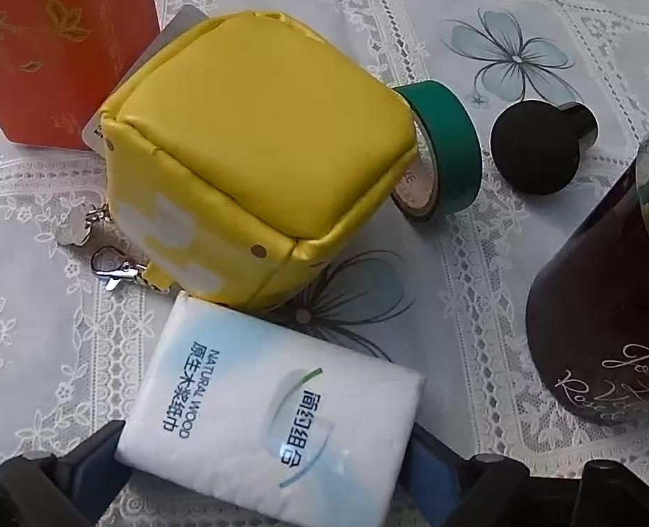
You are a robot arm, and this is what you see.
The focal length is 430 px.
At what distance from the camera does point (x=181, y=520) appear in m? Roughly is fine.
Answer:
0.11 m
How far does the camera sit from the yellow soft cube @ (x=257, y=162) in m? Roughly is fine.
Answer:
0.09 m
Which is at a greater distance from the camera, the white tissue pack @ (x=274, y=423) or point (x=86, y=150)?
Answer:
point (x=86, y=150)
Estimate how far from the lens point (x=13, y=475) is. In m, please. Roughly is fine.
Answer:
0.07 m
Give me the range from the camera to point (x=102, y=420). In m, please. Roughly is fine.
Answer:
0.12 m
